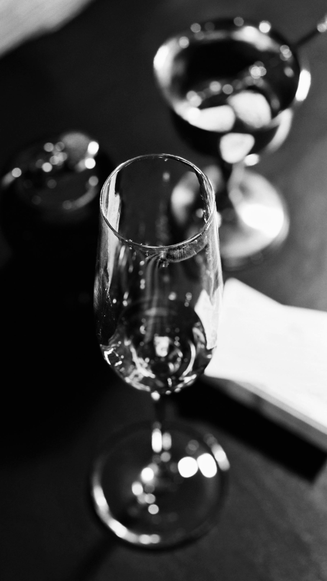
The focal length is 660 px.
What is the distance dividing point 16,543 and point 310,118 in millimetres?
471

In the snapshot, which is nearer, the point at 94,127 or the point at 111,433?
the point at 111,433

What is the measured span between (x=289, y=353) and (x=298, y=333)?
2cm

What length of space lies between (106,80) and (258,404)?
1.25ft

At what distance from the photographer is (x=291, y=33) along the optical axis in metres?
0.71

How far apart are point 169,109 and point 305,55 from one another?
0.25 metres

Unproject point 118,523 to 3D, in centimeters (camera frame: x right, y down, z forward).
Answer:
(-3, 17, 50)

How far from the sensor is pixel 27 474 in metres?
0.50

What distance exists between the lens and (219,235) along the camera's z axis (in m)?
0.61

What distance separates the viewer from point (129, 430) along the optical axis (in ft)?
1.77

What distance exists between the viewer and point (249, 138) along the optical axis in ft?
1.68

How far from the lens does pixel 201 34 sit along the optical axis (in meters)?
0.57

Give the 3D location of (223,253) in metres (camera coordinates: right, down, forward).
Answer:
(0.05, -0.03, 0.59)

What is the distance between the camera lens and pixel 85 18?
73cm

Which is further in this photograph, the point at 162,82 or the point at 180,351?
the point at 162,82

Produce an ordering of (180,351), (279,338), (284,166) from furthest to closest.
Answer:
(284,166) → (279,338) → (180,351)

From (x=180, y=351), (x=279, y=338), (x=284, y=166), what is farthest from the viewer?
(x=284, y=166)

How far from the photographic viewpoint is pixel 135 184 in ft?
1.38

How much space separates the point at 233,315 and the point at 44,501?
0.20 metres

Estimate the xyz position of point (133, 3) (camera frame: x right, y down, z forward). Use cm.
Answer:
(-3, -32, 74)

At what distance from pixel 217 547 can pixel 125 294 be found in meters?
0.20

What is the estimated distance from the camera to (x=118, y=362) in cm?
42
